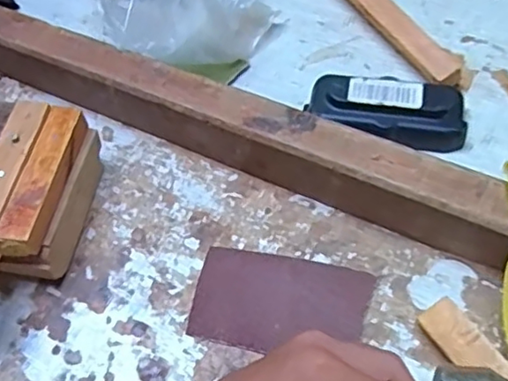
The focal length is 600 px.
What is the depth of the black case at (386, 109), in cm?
42.7
